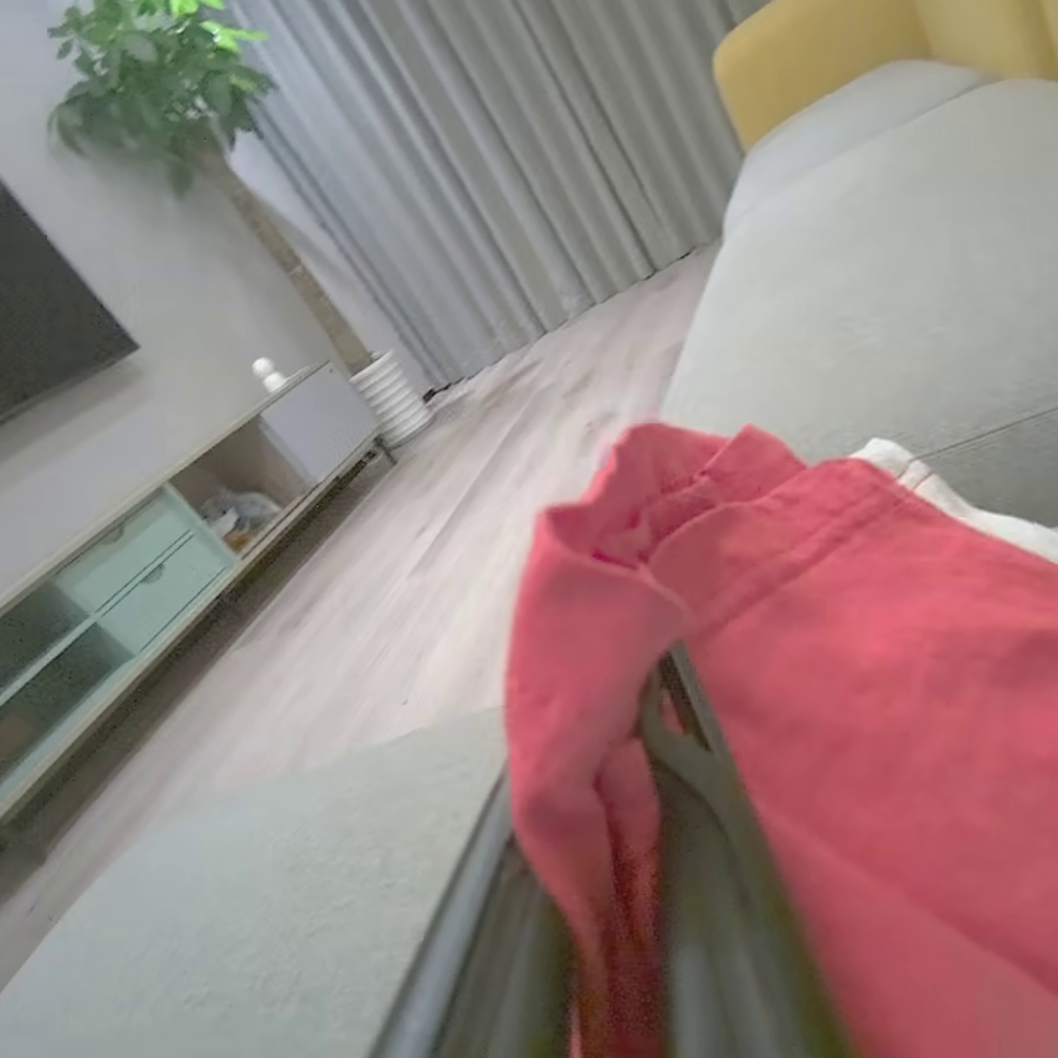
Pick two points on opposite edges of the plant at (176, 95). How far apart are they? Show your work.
True span: about 65.8 cm
Edges: (66, 95), (262, 95)
Span in the image = 262 - 66 = 196 px
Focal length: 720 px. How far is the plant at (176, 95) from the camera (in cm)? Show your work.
Depth = focal length * true span / span in the image = 720 * 65.8 / 196 = 241.7 cm
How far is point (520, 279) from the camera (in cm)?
356.0
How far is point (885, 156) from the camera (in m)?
0.997
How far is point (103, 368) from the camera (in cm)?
231.6
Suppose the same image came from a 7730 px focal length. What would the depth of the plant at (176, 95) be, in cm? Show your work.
Depth = focal length * true span / span in the image = 7730 * 65.8 / 196 = 2595.1 cm
